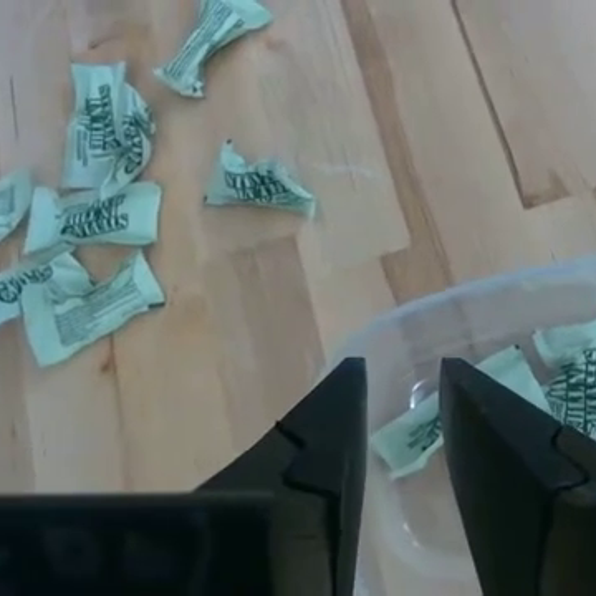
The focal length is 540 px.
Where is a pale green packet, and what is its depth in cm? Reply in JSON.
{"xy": [80, 217], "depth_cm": 23.4}
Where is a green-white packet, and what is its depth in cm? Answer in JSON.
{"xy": [70, 322], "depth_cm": 22.5}
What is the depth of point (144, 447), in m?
0.21
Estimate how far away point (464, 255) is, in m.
0.20
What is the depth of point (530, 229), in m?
0.20
